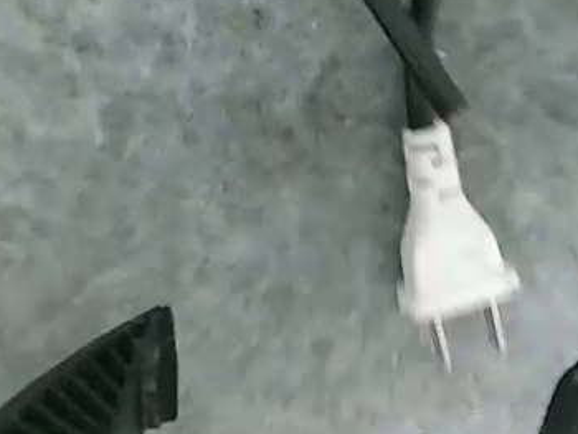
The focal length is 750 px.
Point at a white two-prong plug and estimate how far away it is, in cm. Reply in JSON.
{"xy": [456, 271], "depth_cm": 16.4}
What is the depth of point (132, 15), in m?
0.14
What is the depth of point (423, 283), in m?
0.16
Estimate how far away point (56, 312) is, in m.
0.16
